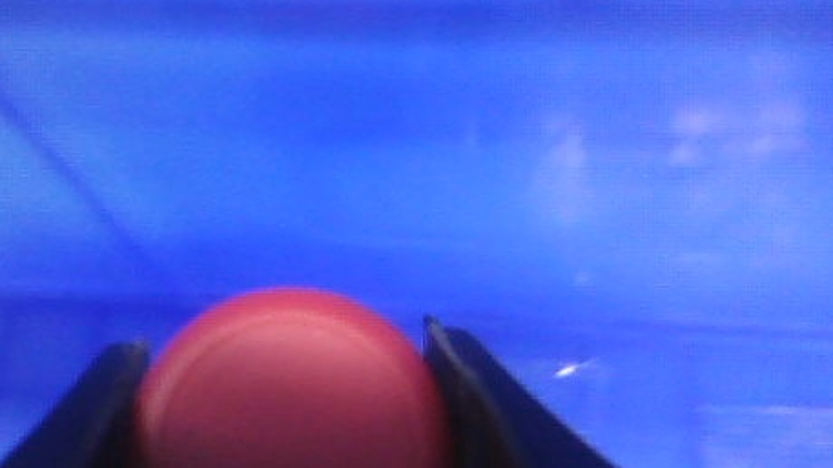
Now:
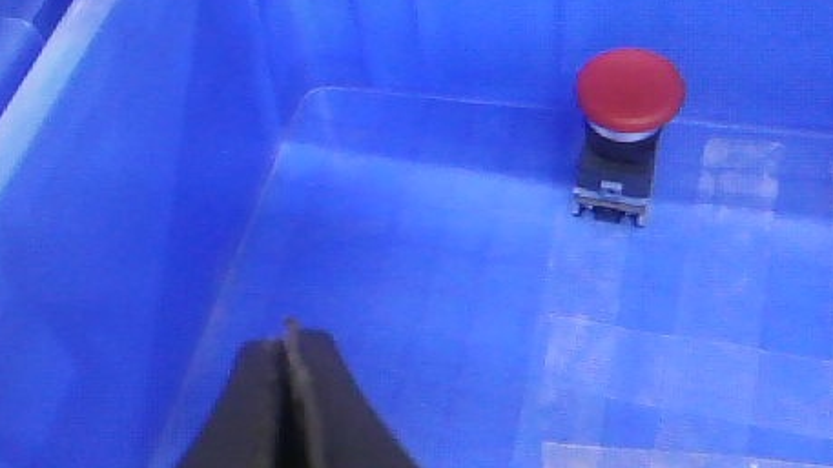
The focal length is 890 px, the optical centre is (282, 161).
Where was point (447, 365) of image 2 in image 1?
out of view
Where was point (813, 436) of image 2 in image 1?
out of view
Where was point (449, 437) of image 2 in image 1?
out of view
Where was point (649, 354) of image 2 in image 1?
out of view
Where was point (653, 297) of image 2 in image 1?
out of view
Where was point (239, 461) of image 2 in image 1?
on the gripper
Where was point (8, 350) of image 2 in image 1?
out of view
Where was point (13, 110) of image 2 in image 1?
out of view
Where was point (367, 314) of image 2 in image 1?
out of view
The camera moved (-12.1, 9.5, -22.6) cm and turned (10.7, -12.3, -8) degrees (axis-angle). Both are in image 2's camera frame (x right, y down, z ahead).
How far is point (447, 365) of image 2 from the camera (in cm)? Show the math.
In image 1: out of view, so can't triangulate
Depth by eye ≈ 35.8 cm
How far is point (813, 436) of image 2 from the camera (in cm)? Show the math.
In image 1: out of view, so can't triangulate
Depth by eye ≈ 31.4 cm
